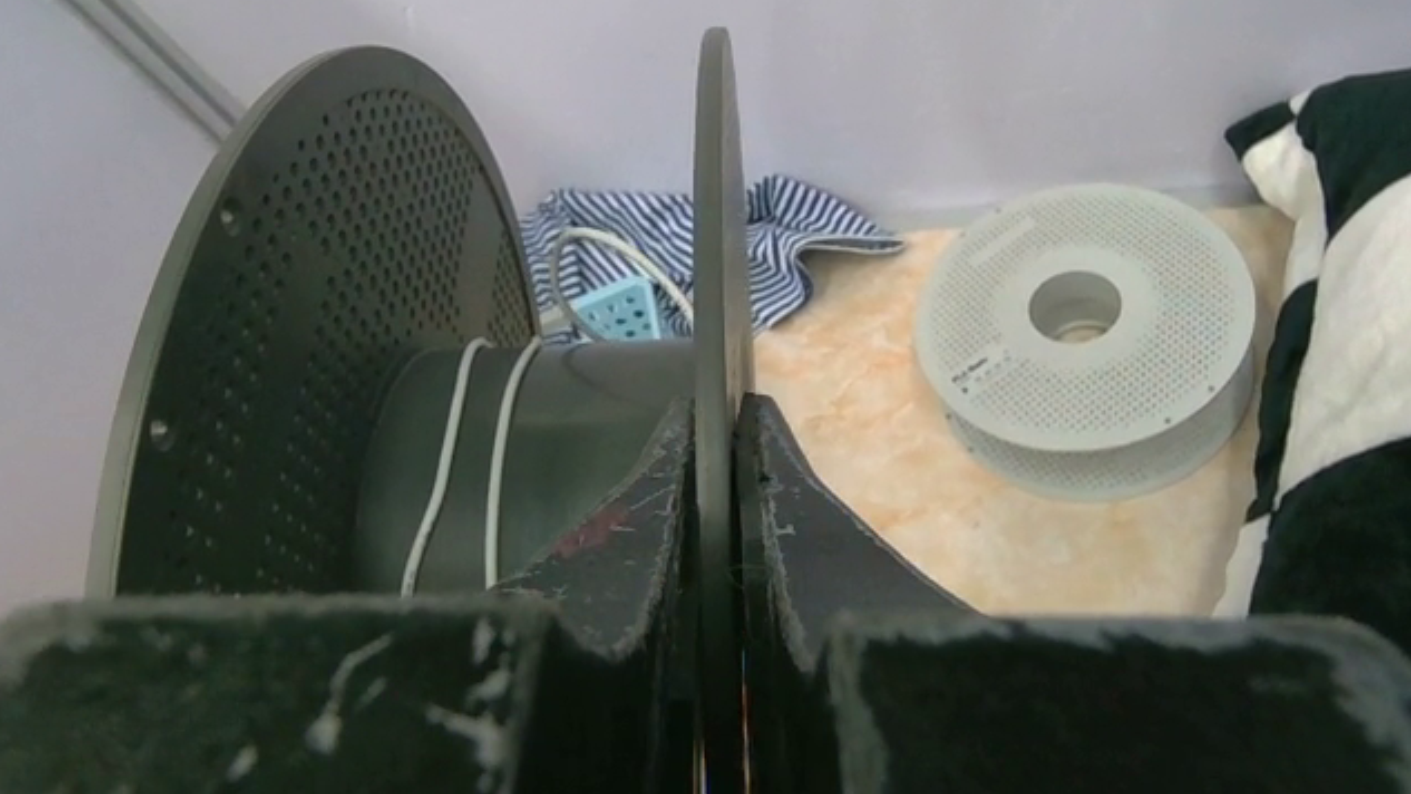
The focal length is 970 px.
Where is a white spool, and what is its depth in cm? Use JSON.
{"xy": [1086, 299], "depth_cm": 60.5}
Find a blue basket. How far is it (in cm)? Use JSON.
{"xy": [614, 308], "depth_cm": 73.1}
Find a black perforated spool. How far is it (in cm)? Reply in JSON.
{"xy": [344, 264], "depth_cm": 14.9}
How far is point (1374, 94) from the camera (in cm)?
52.0
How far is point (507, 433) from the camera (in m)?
0.157
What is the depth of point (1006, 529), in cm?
58.8
